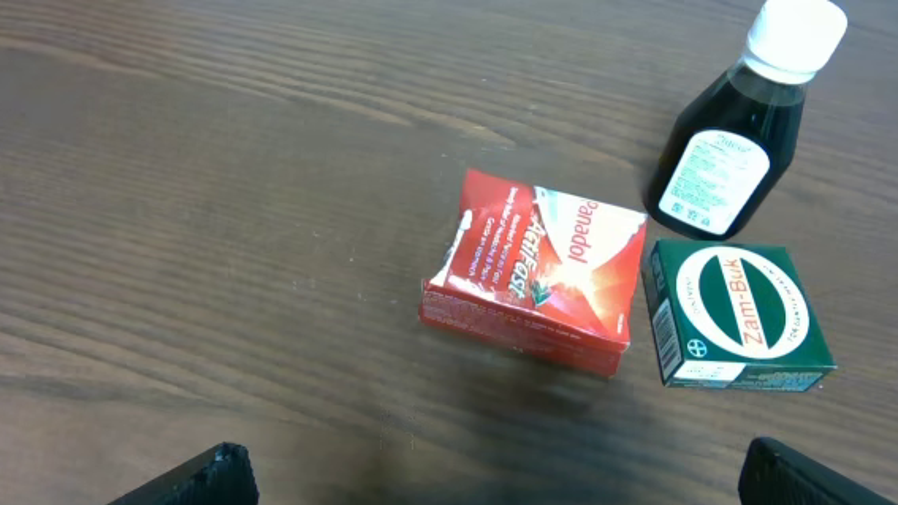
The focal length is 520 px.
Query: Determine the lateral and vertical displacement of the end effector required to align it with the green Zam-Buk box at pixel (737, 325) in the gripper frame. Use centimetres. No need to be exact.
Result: It's 10cm to the right and 4cm down in the gripper's frame.
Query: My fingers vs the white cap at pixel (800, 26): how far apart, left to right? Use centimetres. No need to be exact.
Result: About 12cm to the right, I think.
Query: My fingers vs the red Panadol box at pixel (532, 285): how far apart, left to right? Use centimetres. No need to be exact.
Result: About 2cm to the right, I think.
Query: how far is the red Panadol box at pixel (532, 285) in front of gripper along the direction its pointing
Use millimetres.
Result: About 115mm.
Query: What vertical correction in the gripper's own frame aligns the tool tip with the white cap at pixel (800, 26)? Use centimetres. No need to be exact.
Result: The TCP, moving up or down in the tool frame to center on the white cap at pixel (800, 26), needs to go 8cm up.
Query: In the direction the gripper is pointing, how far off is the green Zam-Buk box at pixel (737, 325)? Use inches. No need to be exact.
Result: Close to 4in.
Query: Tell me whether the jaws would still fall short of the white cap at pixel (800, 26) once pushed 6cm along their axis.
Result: Yes.
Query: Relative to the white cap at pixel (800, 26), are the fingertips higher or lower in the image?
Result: The fingertips are lower in the image.
